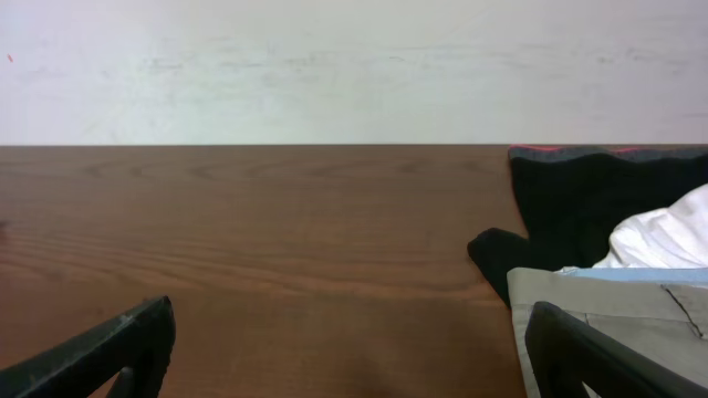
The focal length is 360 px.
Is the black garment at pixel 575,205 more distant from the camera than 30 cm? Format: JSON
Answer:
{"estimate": true}
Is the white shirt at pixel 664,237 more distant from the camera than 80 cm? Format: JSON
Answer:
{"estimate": false}
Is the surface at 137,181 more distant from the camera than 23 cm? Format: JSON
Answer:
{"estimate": true}
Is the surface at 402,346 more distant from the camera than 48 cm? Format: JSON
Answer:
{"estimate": false}
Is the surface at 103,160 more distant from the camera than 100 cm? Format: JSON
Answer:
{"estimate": false}
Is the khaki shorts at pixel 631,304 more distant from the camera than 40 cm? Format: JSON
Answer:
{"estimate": false}
